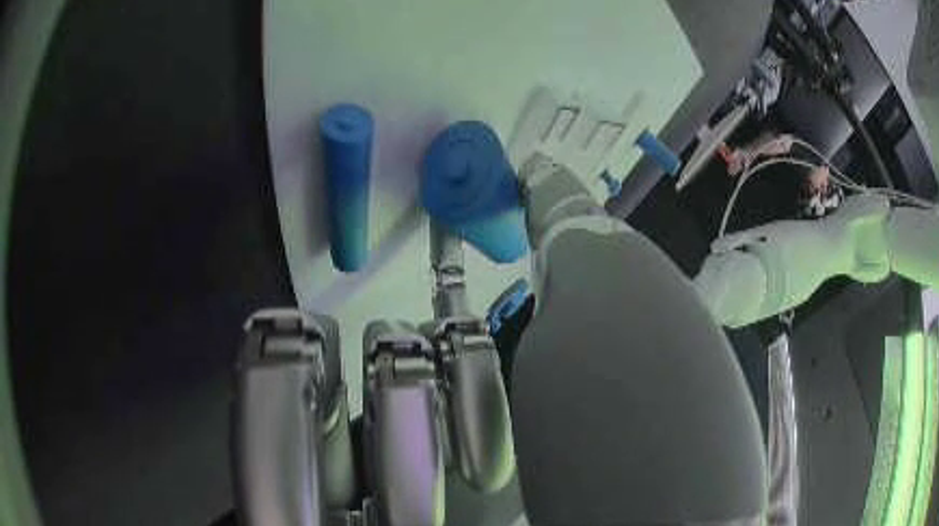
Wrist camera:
Operator: What is the length of the blue rod @ (346, 184) at its widest or tallest, whichever is longer? Answer in centimeters.
Robot: Measured along its longest side, the blue rod @ (346, 184) is about 4.8 cm.
